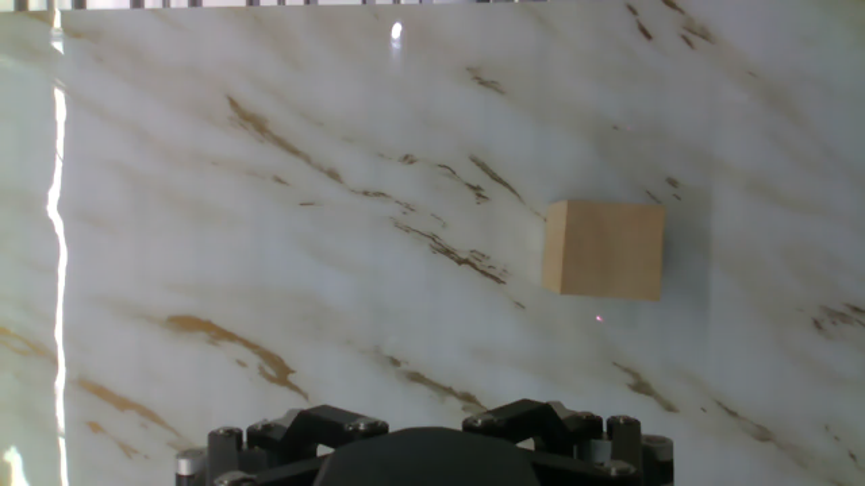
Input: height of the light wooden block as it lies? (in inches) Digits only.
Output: 2.4
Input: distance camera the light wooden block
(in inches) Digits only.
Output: 14.4
